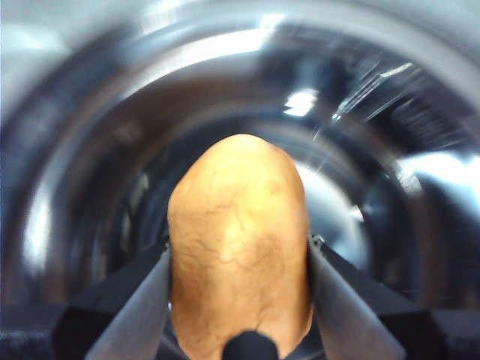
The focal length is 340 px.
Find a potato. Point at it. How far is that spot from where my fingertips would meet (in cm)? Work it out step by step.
Where the fingertips would meet: at (245, 244), depth ~ 13.4 cm
Potato: at (238, 217), depth ~ 10.6 cm
Forward = object depth - fingertip depth = 10.6 - 13.4 = -2.8 cm
Right of the fingertips ~ -0.2 cm
Down from the fingertips ~ -1.4 cm
Straight-line distance = sqrt(forward**2 + right**2 + down**2) = sqrt((-2.8)**2 + (-0.2)**2 + (-1.4)**2) = 3.1 cm
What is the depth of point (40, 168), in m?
0.157
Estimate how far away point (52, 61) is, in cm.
16.9
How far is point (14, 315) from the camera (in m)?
0.056
